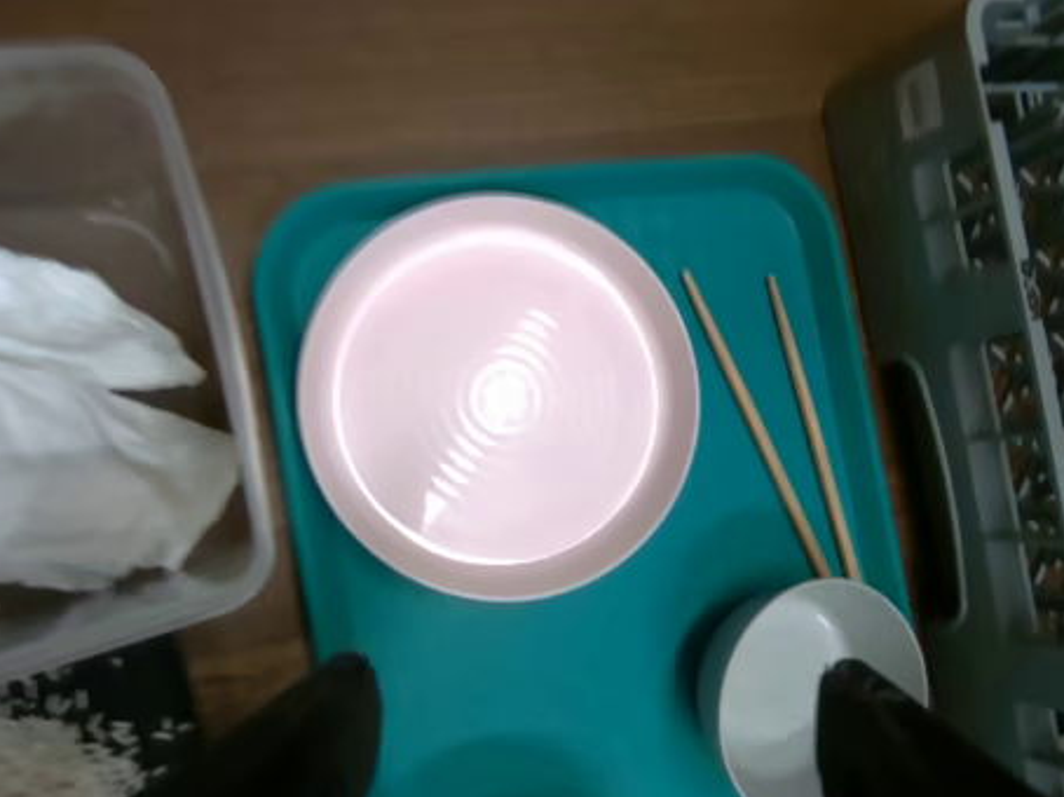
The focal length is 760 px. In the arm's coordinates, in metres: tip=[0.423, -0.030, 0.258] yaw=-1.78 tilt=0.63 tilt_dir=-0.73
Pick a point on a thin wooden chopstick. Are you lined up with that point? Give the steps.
Thin wooden chopstick: pixel (701, 308)
Spot straight below the gripper: (397, 538)
Offset right in the image ≈ 0.155 m
Offset up in the image ≈ 0.120 m
Image right, in the arm's axes = (cos(yaw), sin(yaw)) = (cos(-1.78), sin(-1.78)) = (-0.208, -0.978)
Image up, in the arm's axes = (-sin(yaw), cos(yaw)) = (0.978, -0.208)
Move = offset right × image right + offset up × image up = 0.155 × (-0.208, -0.978) + 0.120 × (0.978, -0.208) = (0.085, -0.177) m
Target = tip + move = (0.423, -0.030) + (0.085, -0.177) = (0.508, -0.207) m
Distance to move = √(0.085² + (-0.177)²) = 0.196 m
Lined up (within 0.02 m)? 0.196 ≥ 0.02, so no
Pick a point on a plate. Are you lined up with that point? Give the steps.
Plate: pixel (498, 373)
Spot straight below the gripper: (397, 538)
Offset right in the image ≈ 0.045 m
Offset up in the image ≈ 0.077 m
Image right, in the arm's axes = (cos(yaw), sin(yaw)) = (cos(-1.78), sin(-1.78)) = (-0.208, -0.978)
Image up, in the arm's axes = (-sin(yaw), cos(yaw)) = (0.978, -0.208)
Move = offset right × image right + offset up × image up = 0.045 × (-0.208, -0.978) + 0.077 × (0.978, -0.208) = (0.066, -0.060) m
Target = tip + move = (0.423, -0.030) + (0.066, -0.060) = (0.489, -0.090) m
Distance to move = √(0.066² + (-0.060)²) = 0.089 m
Lined up (within 0.02 m)? 0.089 ≥ 0.02, so no
